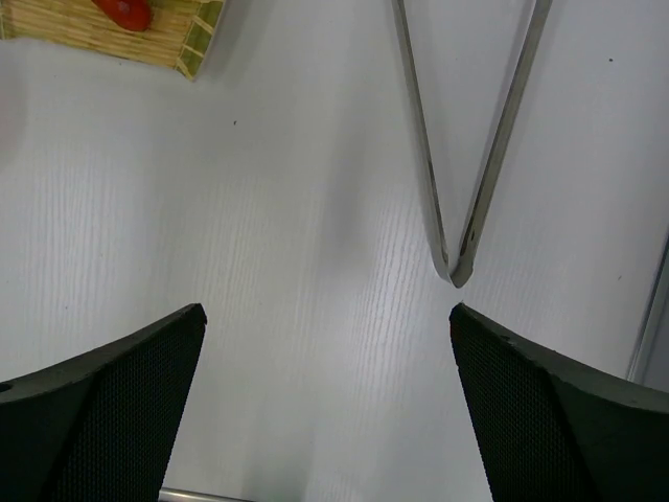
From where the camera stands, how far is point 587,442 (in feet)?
0.229

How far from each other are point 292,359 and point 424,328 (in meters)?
0.104

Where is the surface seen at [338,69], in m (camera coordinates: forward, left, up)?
(0.286, -0.003, 0.130)

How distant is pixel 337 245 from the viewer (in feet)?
0.992

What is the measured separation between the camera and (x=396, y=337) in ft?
1.024

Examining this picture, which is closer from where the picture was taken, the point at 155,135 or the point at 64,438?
the point at 64,438

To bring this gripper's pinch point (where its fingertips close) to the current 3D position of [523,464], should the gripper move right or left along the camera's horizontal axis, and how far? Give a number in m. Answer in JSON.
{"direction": "right", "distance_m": 0.047}

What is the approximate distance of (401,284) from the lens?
1.007 feet

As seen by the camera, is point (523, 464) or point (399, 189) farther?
point (399, 189)

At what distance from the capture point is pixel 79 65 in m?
0.283

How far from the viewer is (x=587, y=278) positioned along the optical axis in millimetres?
308

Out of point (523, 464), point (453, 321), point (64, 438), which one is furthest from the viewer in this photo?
point (453, 321)

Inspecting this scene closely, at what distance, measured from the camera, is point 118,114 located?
288 millimetres

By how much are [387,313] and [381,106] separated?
0.151 m

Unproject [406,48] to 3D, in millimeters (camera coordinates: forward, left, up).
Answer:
(285, -50, 144)

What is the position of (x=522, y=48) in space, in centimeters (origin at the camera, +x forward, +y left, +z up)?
(28.6, -13.2, 14.5)

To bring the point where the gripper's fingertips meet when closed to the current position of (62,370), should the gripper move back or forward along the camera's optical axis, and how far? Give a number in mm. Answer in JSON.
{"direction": "back", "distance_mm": 64}

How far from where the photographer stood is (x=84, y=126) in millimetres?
288

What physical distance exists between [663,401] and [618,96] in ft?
0.984

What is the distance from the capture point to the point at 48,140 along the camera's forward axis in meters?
0.289

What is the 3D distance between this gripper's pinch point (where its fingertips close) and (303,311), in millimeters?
162

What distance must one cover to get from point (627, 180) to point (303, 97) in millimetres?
245

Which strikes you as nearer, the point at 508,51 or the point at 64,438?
the point at 64,438

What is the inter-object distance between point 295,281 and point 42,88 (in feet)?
0.736

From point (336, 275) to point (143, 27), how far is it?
20.4 cm

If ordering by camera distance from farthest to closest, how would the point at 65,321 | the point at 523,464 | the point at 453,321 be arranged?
the point at 65,321
the point at 453,321
the point at 523,464

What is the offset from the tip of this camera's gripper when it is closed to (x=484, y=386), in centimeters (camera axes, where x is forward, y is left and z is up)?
(-3.3, -4.7, -1.8)
